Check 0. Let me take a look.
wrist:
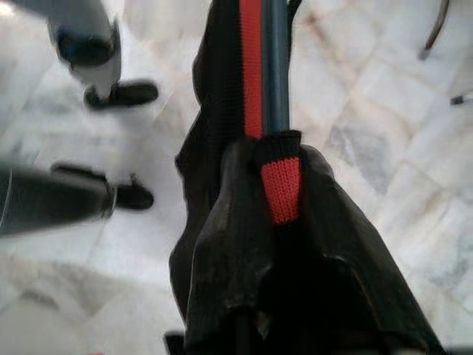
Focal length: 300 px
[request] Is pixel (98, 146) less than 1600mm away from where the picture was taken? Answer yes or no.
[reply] yes
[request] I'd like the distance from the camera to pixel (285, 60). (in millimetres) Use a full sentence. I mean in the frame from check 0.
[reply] Pixel (285, 60) is at a depth of 92mm.
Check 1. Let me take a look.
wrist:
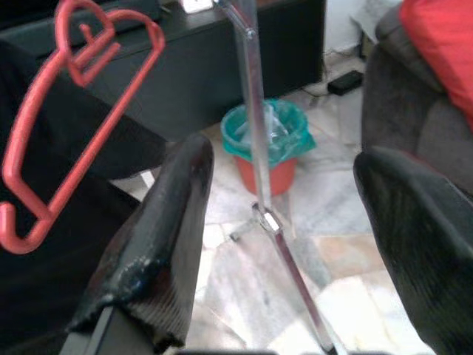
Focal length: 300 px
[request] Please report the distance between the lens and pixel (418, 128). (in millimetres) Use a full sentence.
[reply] Along the camera's viewing axis, pixel (418, 128) is 685mm out.
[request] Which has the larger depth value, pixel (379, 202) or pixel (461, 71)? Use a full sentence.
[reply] Of pixel (379, 202) and pixel (461, 71), the camera is farther from pixel (461, 71).
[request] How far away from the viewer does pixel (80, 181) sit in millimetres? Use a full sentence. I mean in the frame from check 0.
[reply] The depth of pixel (80, 181) is 385mm.
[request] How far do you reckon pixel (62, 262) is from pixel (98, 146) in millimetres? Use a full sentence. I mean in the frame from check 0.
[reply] The distance from pixel (62, 262) to pixel (98, 146) is 293mm.
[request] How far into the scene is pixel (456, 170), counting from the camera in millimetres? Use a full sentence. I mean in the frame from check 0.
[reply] The distance between the lens and pixel (456, 170) is 858mm.
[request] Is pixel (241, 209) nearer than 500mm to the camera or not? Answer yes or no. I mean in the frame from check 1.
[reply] no
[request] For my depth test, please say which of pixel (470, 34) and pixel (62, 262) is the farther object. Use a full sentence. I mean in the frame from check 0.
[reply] For pixel (470, 34) versus pixel (62, 262), the deeper object is pixel (470, 34).
